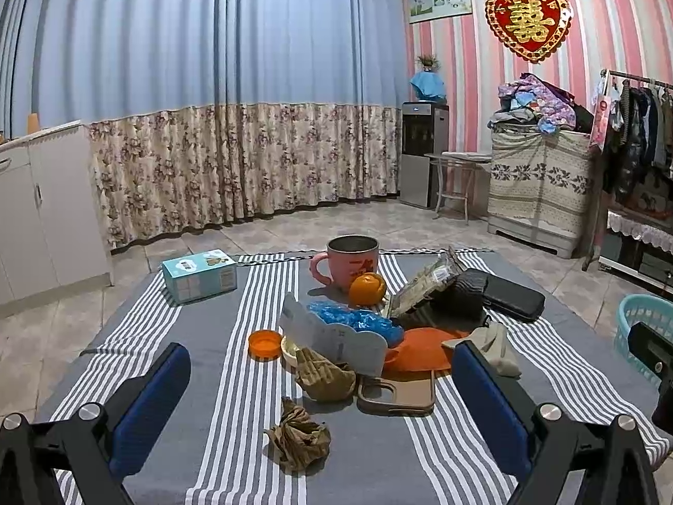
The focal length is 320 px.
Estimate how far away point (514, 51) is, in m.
1.932
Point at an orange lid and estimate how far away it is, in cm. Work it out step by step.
Location: (265, 343)
Edges: (248, 344), (281, 344)
Span in pixels = 281 − 248 = 33 px
Actual span ≈ 3.8 cm
Distance from the camera = focal length × actual span / span in pixels = 320 × 3.8 / 33 = 36.8 cm
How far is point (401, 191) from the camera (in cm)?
314.4
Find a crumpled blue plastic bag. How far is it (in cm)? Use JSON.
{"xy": [355, 320], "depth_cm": 30.9}
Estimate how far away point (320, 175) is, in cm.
284.0
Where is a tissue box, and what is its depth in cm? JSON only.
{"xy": [199, 276], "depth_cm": 46.4}
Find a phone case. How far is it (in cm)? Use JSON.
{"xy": [396, 392], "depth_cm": 28.9}
